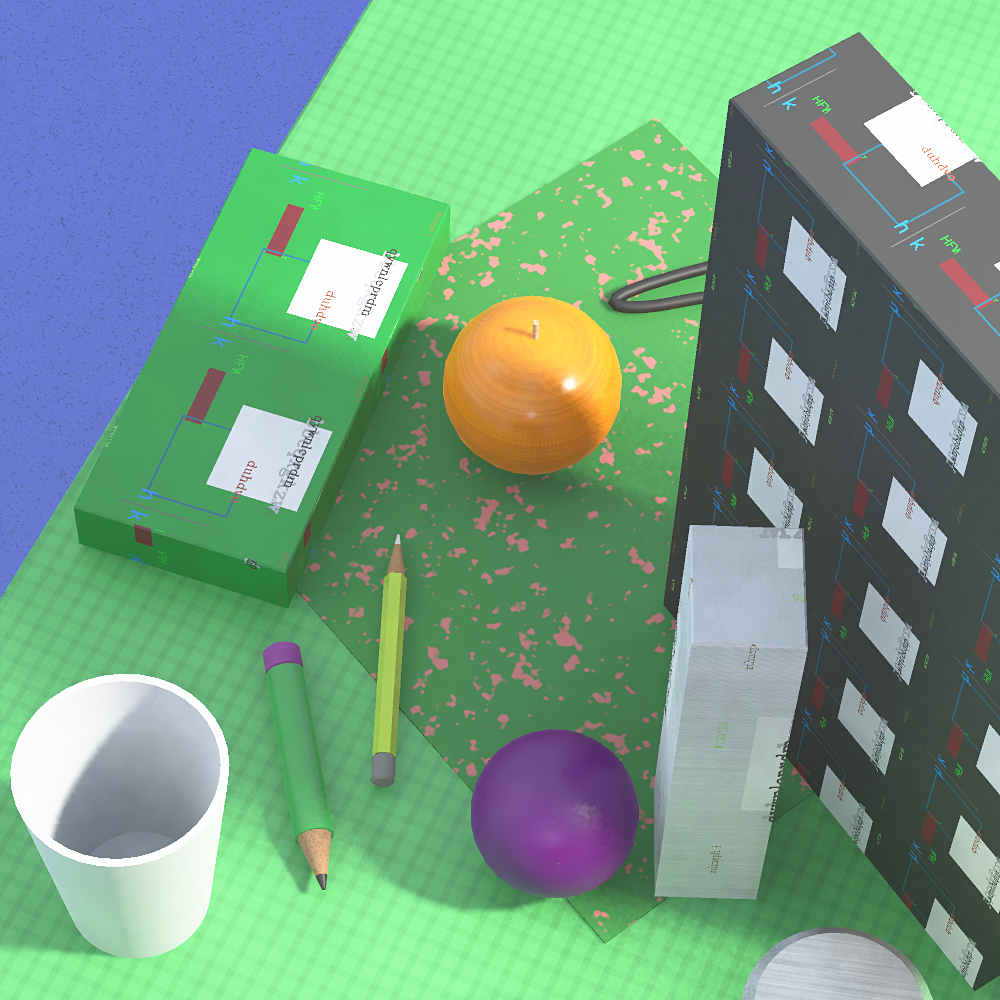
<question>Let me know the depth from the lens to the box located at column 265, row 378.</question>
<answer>Approximately 135 cm</answer>
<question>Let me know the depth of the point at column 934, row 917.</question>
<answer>Approximately 124 cm</answer>
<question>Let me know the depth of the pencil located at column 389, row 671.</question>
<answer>Approximately 130 cm</answer>
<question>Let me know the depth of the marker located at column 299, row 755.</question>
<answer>Approximately 127 cm</answer>
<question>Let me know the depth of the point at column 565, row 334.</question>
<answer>Approximately 132 cm</answer>
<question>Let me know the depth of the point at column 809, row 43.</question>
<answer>Approximately 149 cm</answer>
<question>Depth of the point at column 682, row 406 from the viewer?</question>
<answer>Approximately 138 cm</answer>
